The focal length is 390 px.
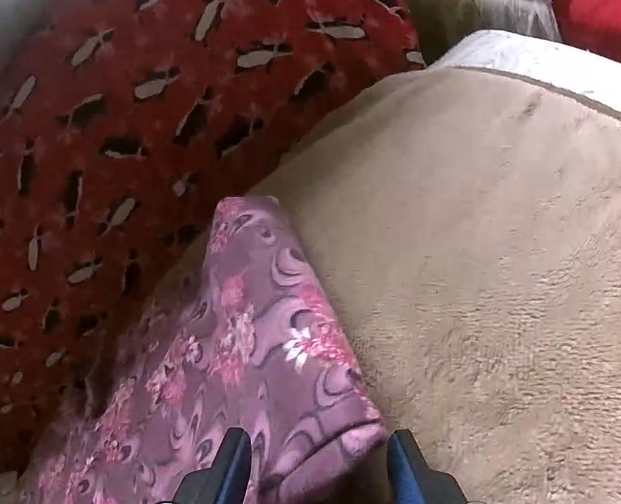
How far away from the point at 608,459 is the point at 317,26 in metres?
0.355

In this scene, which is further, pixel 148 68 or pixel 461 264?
pixel 148 68

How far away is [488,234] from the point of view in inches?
5.75

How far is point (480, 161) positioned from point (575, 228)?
62 mm

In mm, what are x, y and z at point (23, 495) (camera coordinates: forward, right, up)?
(308, -359, -273)

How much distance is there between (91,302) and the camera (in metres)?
0.383

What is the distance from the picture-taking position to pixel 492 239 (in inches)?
5.66

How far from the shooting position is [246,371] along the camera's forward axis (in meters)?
0.148

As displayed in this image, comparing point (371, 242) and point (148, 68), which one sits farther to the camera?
point (148, 68)

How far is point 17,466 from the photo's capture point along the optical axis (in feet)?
1.530

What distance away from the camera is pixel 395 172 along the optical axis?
0.206 meters

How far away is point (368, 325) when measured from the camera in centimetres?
15.9

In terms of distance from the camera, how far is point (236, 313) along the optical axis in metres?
0.174

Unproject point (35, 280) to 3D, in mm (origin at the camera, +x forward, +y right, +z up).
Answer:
(348, -299, -15)

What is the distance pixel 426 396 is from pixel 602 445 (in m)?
0.064

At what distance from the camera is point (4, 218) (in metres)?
0.305

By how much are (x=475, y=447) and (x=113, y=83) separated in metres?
0.357

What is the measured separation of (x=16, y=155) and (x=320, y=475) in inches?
14.75

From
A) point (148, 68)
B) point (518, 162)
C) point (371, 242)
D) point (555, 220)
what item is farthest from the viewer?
point (148, 68)

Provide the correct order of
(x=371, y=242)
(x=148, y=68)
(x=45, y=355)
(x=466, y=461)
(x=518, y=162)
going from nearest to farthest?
1. (x=466, y=461)
2. (x=518, y=162)
3. (x=371, y=242)
4. (x=148, y=68)
5. (x=45, y=355)

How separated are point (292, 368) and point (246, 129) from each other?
27.1 cm

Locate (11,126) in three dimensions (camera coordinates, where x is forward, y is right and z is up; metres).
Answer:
(0.270, -0.270, 0.134)

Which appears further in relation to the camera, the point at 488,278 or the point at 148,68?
the point at 148,68
